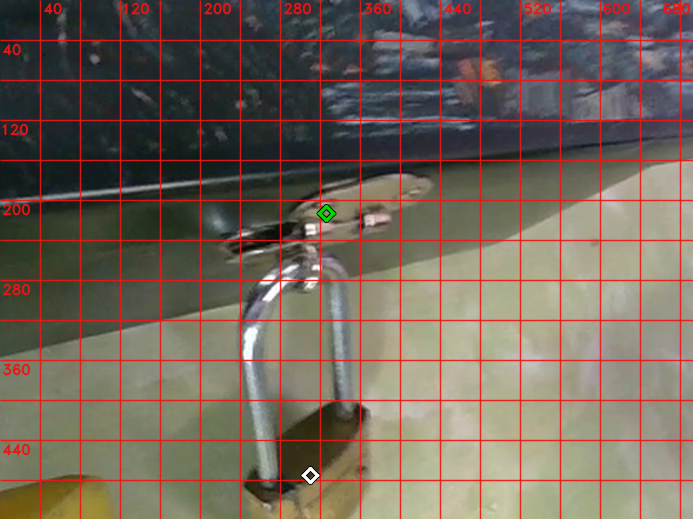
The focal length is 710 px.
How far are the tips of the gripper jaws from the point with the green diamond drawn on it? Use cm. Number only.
3.7
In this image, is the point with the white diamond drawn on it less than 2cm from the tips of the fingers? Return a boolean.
False
